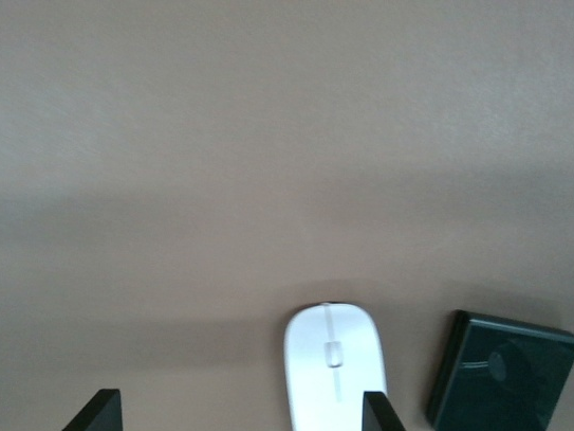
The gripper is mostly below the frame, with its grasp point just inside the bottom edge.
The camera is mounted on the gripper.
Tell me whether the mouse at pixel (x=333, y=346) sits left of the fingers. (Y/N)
N
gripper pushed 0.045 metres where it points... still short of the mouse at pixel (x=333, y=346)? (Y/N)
Y
